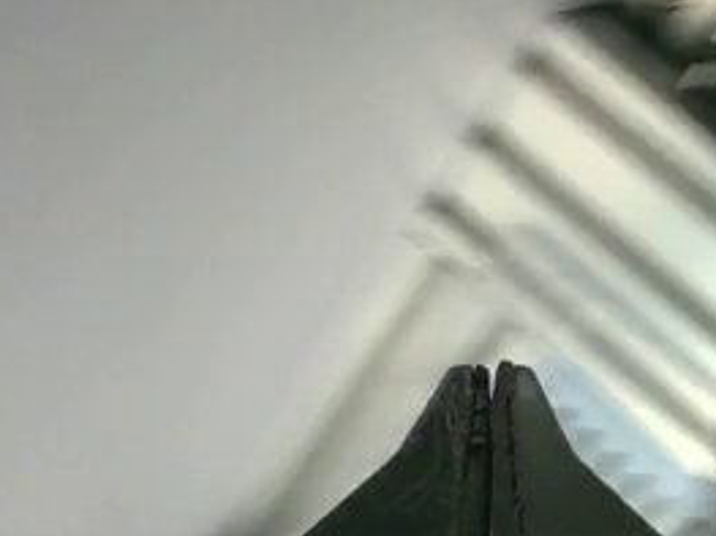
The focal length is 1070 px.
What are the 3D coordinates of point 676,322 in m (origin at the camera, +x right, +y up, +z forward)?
(0.099, -0.017, 0.320)

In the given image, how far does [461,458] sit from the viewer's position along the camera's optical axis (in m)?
0.108

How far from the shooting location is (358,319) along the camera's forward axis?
1.281 feet

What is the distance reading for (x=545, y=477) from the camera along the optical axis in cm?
10.1

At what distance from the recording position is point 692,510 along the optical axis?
1.106 feet

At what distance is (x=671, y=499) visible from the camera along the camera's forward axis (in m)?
0.341

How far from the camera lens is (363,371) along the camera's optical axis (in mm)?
401

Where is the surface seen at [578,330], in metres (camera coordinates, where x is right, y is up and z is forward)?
(0.072, -0.020, 0.341)

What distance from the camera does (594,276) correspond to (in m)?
0.332

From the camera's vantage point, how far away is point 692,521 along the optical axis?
338 mm

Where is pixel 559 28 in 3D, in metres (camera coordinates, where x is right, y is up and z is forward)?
(0.061, 0.072, 0.316)

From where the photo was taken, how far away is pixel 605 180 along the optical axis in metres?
0.320

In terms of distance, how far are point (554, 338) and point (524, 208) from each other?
45 millimetres
